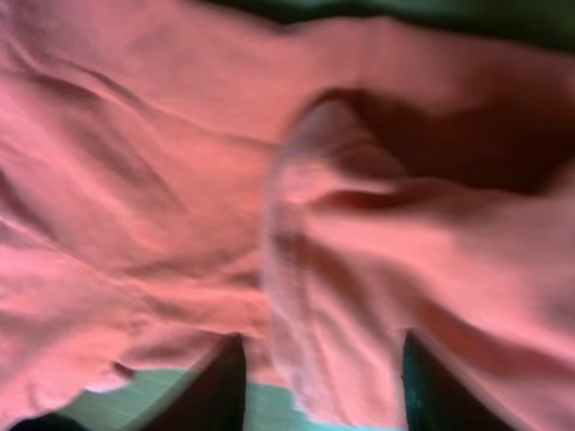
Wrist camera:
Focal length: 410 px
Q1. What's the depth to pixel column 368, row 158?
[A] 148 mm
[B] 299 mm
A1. A

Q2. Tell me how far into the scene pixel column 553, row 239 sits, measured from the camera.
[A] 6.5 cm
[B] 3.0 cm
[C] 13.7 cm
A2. C

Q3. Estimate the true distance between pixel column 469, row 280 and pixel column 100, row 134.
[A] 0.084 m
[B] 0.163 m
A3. B

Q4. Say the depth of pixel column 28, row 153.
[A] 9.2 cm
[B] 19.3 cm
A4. B

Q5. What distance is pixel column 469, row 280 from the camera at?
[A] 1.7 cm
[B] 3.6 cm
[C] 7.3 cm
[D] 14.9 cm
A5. D

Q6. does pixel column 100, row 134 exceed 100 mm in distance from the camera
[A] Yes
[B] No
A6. A

